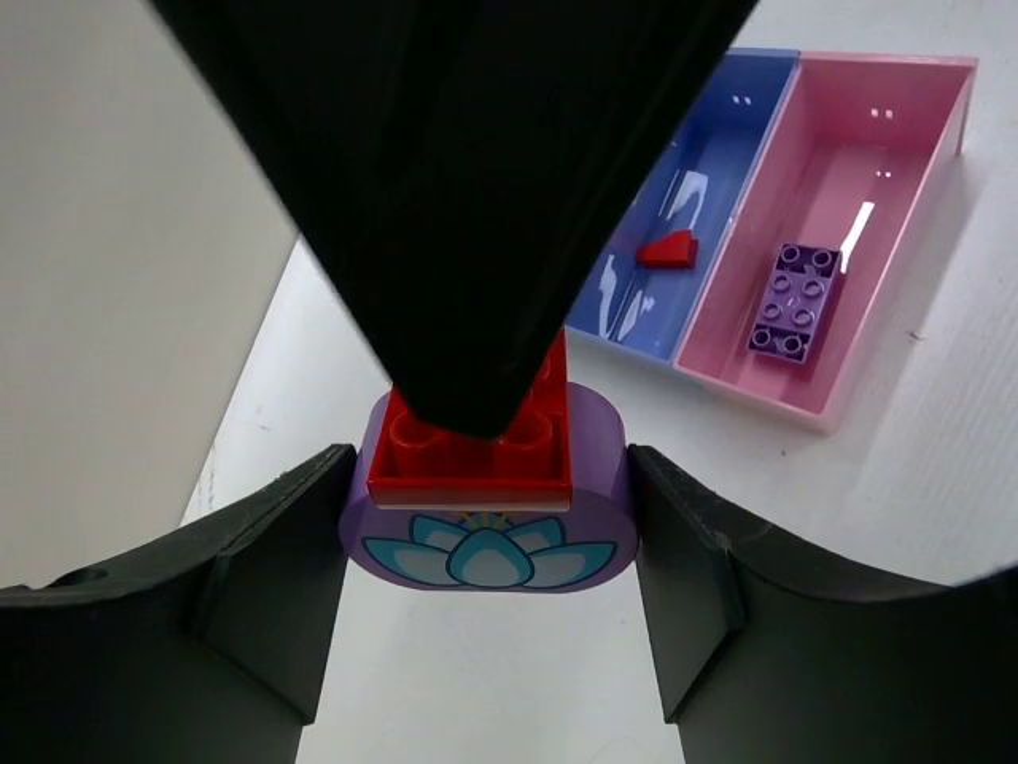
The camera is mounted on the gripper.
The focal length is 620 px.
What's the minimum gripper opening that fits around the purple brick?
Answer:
3.2 centimeters
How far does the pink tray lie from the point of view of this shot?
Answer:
34.1 centimeters
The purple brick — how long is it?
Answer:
6.2 centimeters
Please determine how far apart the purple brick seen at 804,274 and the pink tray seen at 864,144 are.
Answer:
8.5 centimeters
